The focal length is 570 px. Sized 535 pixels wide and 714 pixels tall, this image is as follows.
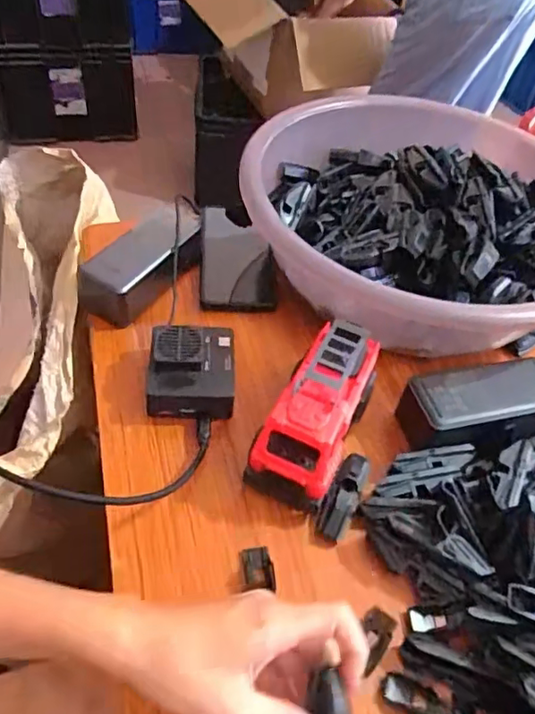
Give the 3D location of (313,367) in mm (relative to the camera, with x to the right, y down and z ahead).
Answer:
(34, 7, 427)

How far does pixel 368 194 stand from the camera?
600 millimetres

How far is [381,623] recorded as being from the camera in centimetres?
39.4

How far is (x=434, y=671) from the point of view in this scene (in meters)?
0.380

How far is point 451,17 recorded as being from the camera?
3.676ft

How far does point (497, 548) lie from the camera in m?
0.407

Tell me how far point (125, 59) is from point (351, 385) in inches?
69.23

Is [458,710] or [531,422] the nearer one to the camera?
[458,710]

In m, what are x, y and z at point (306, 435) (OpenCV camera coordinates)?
(0.027, 0.052, 0.395)

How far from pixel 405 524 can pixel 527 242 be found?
0.325 meters

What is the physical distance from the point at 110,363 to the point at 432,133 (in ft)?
1.530

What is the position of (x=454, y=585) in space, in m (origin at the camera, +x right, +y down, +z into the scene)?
(0.127, 0.153, 0.400)

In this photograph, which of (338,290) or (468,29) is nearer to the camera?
(338,290)

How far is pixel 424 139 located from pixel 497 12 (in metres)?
0.649

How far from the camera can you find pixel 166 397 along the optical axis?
18.22 inches

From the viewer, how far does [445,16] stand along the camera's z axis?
3.690 ft

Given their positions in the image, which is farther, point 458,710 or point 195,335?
point 195,335

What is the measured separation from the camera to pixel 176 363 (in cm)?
46.7

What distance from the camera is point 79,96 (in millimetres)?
1993

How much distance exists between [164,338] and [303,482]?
0.549ft

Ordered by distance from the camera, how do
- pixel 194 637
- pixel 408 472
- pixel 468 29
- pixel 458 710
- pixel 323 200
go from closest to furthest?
pixel 194 637
pixel 458 710
pixel 408 472
pixel 323 200
pixel 468 29

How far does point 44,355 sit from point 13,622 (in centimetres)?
25.9

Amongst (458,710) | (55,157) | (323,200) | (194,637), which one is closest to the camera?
(194,637)
